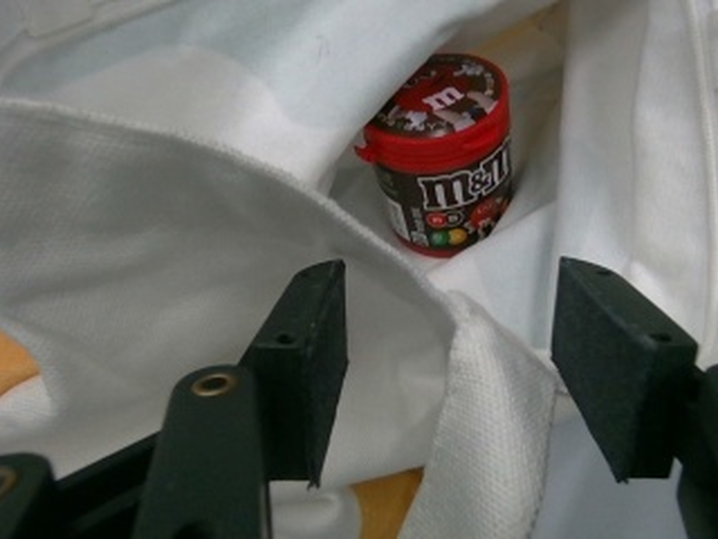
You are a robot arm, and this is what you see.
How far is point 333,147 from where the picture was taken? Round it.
Close to 19 cm.
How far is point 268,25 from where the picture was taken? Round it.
Close to 21 cm.
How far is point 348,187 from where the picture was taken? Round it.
Close to 29 cm.
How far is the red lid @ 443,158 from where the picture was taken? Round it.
Close to 19 cm.
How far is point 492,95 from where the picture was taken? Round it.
Close to 19 cm.
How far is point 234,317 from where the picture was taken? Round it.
Close to 11 cm.
